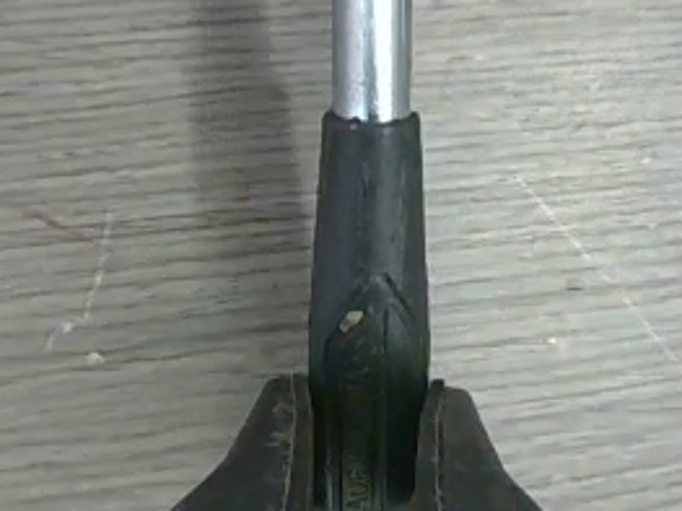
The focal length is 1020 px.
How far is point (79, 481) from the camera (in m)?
0.166
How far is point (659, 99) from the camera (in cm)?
16.7
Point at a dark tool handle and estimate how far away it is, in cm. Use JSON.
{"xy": [369, 307], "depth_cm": 13.0}
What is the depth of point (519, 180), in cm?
16.6
